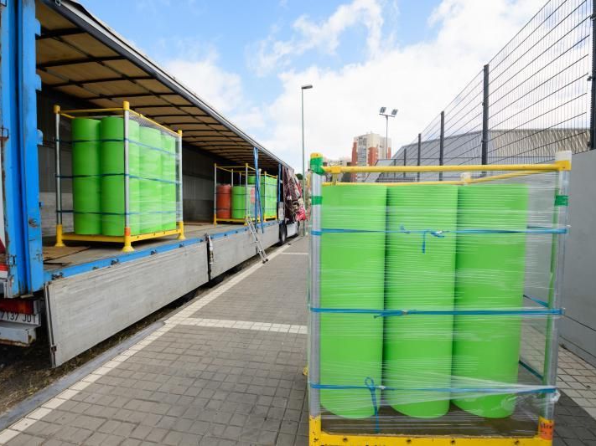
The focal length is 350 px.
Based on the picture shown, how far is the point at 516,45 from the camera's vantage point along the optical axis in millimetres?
5061

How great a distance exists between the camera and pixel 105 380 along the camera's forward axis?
10.8ft

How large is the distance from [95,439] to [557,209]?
3547 mm

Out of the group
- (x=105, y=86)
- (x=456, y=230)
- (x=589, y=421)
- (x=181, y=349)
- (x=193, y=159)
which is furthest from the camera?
(x=193, y=159)

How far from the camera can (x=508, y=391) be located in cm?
225

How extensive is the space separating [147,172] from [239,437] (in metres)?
3.94

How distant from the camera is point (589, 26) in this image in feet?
12.6

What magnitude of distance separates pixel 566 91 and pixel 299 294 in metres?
4.88

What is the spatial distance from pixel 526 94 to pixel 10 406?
6766 millimetres

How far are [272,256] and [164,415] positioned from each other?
8.80 meters

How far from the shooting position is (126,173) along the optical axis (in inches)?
181

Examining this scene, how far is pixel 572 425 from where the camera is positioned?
2.69 m

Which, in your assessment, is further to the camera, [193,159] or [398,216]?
[193,159]

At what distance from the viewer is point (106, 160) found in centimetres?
470

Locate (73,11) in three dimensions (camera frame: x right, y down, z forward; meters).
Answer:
(-2.24, -2.11, 3.39)

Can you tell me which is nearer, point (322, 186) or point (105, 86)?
point (322, 186)

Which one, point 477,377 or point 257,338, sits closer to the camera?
point 477,377

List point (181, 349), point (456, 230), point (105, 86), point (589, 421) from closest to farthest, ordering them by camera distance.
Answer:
point (456, 230), point (589, 421), point (181, 349), point (105, 86)

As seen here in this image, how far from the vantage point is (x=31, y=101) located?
303 cm

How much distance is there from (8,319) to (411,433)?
3592 millimetres

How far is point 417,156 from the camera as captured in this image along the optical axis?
10195mm

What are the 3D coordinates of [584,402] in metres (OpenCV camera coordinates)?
(2.44, 1.53, 3.00)

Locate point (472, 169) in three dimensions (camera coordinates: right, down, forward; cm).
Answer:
(115, -35, 231)
